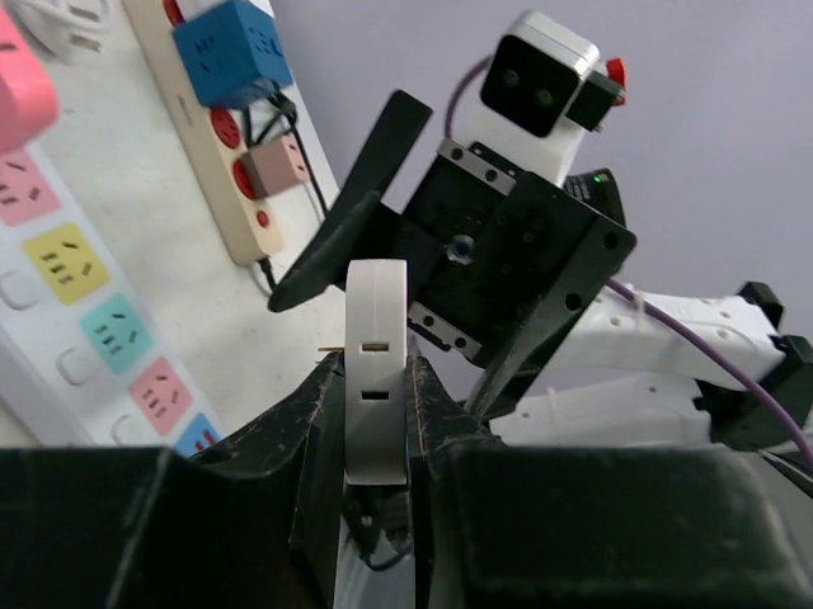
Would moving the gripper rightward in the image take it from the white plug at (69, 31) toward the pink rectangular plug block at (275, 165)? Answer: Yes
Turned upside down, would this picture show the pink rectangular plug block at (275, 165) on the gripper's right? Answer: Yes
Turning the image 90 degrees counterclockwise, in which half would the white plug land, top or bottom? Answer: Bottom
